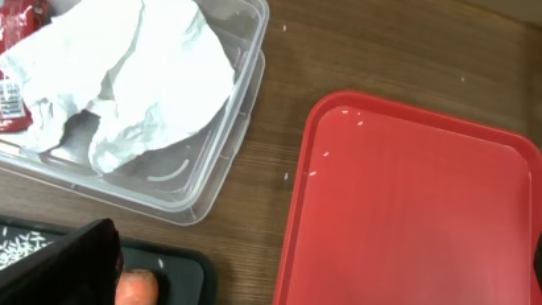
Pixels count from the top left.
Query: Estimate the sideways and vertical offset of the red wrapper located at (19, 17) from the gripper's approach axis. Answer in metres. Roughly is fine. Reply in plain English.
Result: To center the red wrapper located at (19, 17) on the tool axis, the gripper moves 0.27 metres to the left and 0.03 metres down.
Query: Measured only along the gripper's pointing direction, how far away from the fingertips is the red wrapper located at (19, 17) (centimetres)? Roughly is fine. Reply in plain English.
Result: The remaining forward travel before the fingers are even with the red wrapper located at (19, 17) is 28 centimetres.
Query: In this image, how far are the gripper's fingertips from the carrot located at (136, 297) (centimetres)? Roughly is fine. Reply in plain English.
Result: Measured from the fingertips, the carrot located at (136, 297) is 30 centimetres away.
